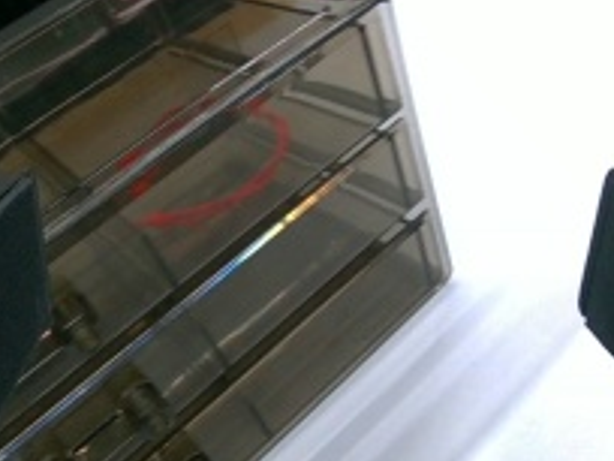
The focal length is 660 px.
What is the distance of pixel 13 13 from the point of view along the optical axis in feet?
5.250

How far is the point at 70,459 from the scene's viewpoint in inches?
6.01

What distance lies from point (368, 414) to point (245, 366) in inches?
1.78

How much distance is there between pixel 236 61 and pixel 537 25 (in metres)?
0.183

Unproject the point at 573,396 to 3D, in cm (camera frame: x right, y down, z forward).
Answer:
(7.4, 4.6, 18.6)

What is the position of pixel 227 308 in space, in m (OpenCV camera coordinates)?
(-0.021, 0.020, 0.169)

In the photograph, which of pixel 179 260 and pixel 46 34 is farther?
pixel 46 34

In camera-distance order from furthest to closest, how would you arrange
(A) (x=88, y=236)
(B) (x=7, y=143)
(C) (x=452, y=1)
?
1. (C) (x=452, y=1)
2. (B) (x=7, y=143)
3. (A) (x=88, y=236)

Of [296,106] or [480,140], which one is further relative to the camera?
[480,140]

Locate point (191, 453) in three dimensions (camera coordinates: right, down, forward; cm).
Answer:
(-3.2, 6.1, 17.7)

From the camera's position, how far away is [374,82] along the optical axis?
6.69 inches

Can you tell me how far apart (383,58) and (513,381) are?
0.330 ft

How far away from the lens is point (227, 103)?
0.145m

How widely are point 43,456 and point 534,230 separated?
0.173 meters

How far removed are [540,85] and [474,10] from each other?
0.089m

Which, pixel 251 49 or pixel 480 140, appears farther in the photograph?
pixel 480 140

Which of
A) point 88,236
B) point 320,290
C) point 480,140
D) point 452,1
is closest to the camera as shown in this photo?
point 88,236

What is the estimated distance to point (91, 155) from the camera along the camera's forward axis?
0.247m

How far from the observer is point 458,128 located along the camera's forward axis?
0.954 ft

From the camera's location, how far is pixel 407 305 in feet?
0.712

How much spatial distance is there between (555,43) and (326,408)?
213mm

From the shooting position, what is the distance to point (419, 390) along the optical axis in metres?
0.201

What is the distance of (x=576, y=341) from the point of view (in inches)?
7.80
